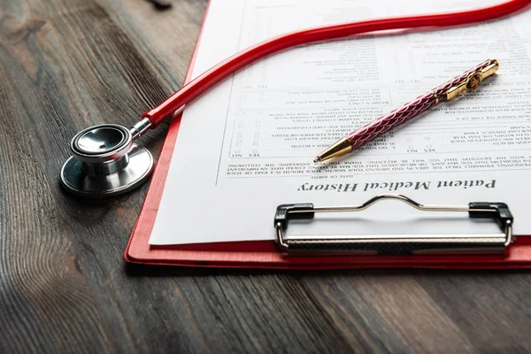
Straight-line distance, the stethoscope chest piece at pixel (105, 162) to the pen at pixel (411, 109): 16.0 cm.
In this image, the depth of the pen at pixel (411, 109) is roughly 45.0 cm.
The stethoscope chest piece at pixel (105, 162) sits 42.6 cm from the camera.
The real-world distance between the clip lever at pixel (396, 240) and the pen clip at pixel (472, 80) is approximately 12.8 cm.
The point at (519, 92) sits 46.3 cm from the camera.
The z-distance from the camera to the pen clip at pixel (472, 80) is 46.7 cm.
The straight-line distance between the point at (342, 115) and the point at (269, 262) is 10.7 cm.
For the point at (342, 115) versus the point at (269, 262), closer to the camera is the point at (269, 262).
